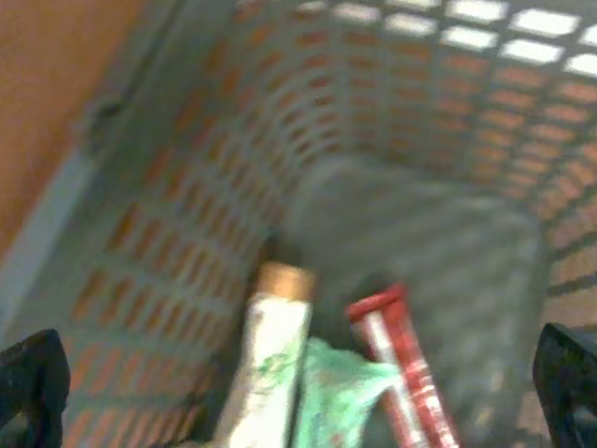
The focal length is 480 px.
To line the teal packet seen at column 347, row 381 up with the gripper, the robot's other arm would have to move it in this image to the left.
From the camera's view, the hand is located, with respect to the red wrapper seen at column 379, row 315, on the left.
